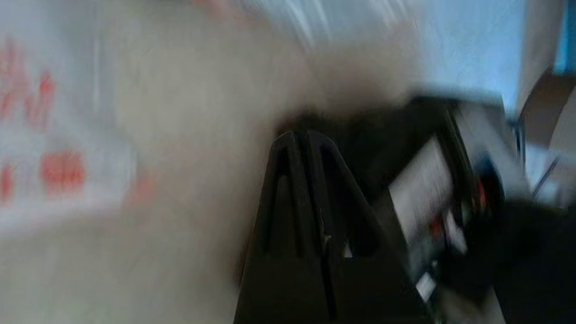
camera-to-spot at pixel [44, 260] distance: 46.3 cm
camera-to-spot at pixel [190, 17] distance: 48.5 cm
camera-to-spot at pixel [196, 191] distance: 55.0 cm
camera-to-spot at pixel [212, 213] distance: 57.0 cm
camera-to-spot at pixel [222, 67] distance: 52.2 cm
